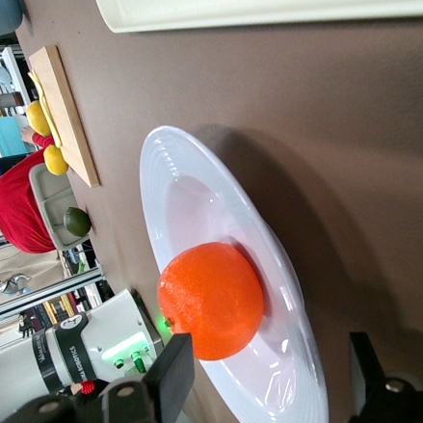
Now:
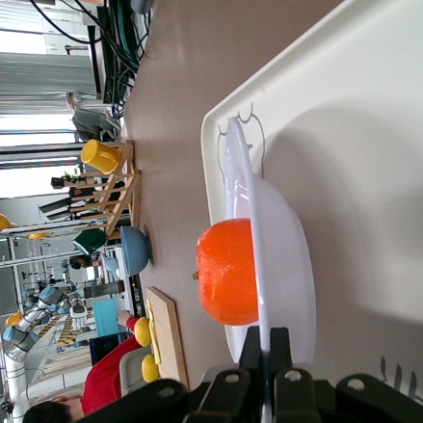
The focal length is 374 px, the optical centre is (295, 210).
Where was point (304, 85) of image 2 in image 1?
out of view
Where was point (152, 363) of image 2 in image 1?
[56, 152]
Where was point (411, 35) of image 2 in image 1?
out of view
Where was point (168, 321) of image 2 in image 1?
[53, 73]
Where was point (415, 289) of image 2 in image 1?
out of view
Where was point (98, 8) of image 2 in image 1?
out of view
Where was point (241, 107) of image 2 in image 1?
out of view
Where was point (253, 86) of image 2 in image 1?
out of view
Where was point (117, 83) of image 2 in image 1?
out of view
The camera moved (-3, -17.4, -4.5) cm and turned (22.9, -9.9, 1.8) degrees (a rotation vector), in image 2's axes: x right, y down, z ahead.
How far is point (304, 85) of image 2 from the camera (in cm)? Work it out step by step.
Same point in image 1: out of view, so can't triangulate
Estimated depth ≈ 23.4 cm
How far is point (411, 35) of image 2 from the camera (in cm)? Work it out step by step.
Same point in image 1: out of view, so can't triangulate
Estimated depth ≈ 15.8 cm
